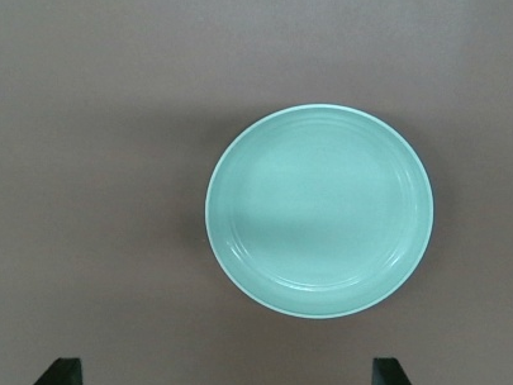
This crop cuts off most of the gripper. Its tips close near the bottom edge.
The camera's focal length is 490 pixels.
Operator question: how far should I jog the arm left/right and up/down to center on the green plate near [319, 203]? Tell me briefly.

Approximately 6.4 cm to the right and 1.9 cm up.

the depth at the green plate? Answer in a sentence.

The green plate sits about 44.7 cm away.

